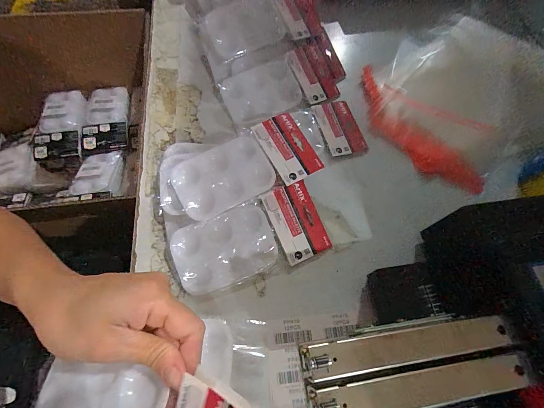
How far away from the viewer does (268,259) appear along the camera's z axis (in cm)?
35.2

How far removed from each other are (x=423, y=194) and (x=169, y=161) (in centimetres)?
36.1

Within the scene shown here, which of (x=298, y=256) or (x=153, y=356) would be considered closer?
(x=153, y=356)

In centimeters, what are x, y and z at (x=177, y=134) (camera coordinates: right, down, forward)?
(-15.0, -11.1, 43.9)

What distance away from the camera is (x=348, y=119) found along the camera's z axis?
44.9 cm

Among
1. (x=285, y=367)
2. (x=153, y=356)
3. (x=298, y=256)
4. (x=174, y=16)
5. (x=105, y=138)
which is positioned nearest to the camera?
(x=153, y=356)

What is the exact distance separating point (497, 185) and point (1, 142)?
111.3 centimetres

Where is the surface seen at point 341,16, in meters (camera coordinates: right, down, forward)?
(0.147, -0.397, 0.581)

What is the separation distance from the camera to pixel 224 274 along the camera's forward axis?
344mm

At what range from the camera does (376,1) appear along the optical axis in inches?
22.14

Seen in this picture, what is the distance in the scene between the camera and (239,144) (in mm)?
377

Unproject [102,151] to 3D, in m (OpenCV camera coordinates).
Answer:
(-0.389, -0.119, 0.631)

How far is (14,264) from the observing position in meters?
0.205

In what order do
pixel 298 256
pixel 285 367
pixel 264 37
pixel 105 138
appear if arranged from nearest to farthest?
pixel 285 367 → pixel 298 256 → pixel 264 37 → pixel 105 138

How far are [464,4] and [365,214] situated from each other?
19.30 inches

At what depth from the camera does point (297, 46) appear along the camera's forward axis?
45.8cm

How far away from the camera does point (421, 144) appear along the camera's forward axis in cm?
42.9

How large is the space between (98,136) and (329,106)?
531mm

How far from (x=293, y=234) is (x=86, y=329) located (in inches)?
9.47

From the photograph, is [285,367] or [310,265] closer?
[285,367]

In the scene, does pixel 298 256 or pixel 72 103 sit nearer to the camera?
pixel 298 256

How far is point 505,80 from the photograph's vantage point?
473 mm

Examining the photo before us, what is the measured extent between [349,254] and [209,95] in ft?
1.127
